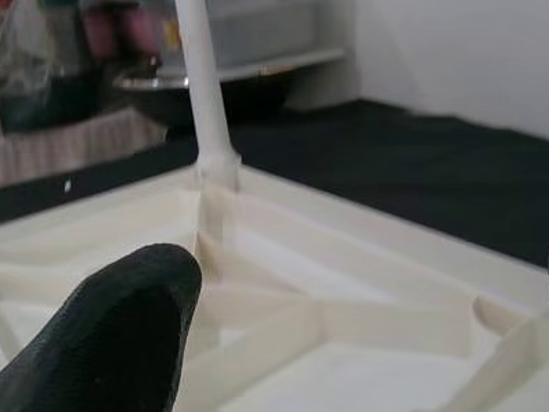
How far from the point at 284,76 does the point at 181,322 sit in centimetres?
89.3

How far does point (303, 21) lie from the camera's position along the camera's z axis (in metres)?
0.961

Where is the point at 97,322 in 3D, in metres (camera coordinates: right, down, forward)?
(-0.022, 0.015, 0.073)

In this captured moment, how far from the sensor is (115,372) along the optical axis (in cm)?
7.4

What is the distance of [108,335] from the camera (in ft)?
0.242

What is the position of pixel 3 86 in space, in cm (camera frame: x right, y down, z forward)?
(-48.7, -21.7, 107.5)

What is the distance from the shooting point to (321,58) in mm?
972

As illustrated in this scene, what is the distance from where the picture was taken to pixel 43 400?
0.065 meters

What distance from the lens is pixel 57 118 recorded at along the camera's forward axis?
3.680 ft

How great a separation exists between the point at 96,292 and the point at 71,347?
1.1 centimetres

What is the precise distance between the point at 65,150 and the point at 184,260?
3.647 ft

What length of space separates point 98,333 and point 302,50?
94.7 centimetres

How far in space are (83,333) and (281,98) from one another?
0.939 m

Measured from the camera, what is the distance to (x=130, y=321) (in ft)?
0.257

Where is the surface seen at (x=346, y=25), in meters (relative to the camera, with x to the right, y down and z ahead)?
(0.131, -0.327, 1.009)

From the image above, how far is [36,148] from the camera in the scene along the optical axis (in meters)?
1.114

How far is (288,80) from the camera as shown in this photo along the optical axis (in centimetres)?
97.1
